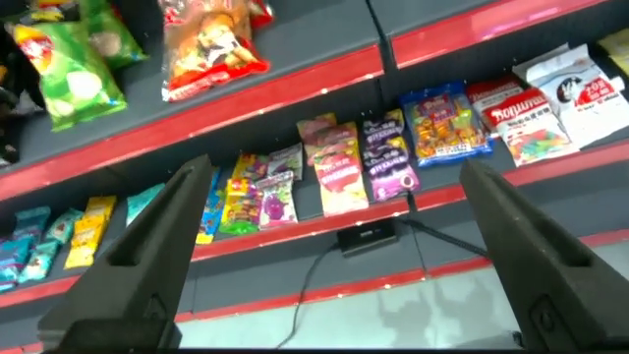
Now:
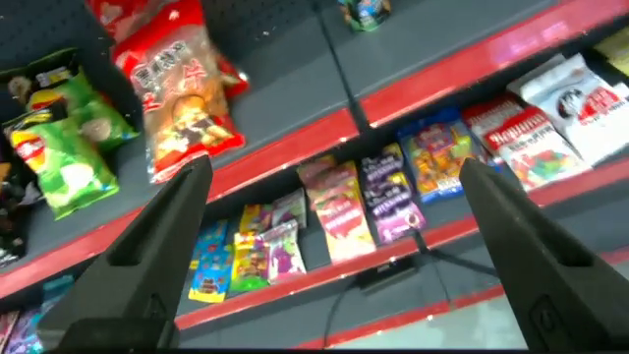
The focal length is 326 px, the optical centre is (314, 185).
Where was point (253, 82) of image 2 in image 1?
[277, 16]
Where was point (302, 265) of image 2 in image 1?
[294, 214]
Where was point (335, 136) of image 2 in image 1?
[362, 72]
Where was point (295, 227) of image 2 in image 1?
[291, 178]
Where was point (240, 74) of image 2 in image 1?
[266, 6]
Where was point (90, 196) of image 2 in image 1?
[95, 109]
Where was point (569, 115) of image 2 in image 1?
[567, 100]
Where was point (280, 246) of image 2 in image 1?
[274, 194]
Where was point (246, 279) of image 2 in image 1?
[236, 223]
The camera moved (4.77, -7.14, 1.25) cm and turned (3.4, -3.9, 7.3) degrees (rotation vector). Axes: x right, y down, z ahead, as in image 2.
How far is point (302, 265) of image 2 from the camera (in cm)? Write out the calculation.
Match in image 1: (294, 214)
Lens distortion: small
With the camera's turn undone = (294, 214) rotated by (-3.4, 3.9, -7.3) degrees = (321, 234)
Disparity in y = 234 − 265 = -31 px
Pixels from centre = 234 − 185 = 49 px
Depth = (focal length × move down − pixels from centre × move ahead) / disparity = (326 × (-7.14) − 49 × 1.25) / (-31) = (-2327.64 − 61.25) / (-31) = -2388.89 / (-31) = 77.1 cm
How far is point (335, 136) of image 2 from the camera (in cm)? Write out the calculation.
Match in image 1: (362, 72)
Lens distortion: small
With the camera's turn undone = (362, 72) rotated by (-3.4, 3.9, -7.3) degrees = (370, 86)
Disparity in y = 86 − 136 = -50 px
Pixels from centre = 86 − 185 = -99 px
Depth = (focal length × move down − pixels from centre × move ahead) / disparity = (326 × (-7.14) − (-99) × 1.25) / (-50) = (-2327.64 − (-123.75)) / (-50) = -2203.89 / (-50) = 44.1 cm
